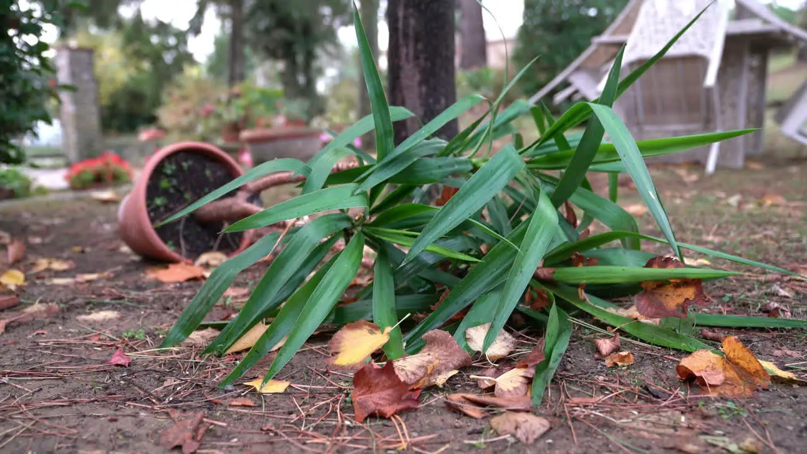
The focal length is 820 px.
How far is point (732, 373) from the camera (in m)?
1.214
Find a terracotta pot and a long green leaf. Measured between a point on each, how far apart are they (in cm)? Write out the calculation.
Terracotta pot: at (139, 213), depth ≈ 192.0 cm
Long green leaf: at (587, 141), depth ≈ 133.6 cm
Difference across the image ≈ 93.0 cm
Depth difference = 192.0 - 133.6 = 58.4 cm
Distance = √(difference across the image² + depth difference²) = √(93.0² + 58.4²) = 109.8 cm
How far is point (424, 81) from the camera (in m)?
2.015
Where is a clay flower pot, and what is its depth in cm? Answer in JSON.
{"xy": [173, 195], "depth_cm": 206.3}
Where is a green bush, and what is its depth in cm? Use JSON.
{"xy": [458, 232], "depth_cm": 141.9}
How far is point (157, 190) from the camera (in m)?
2.033
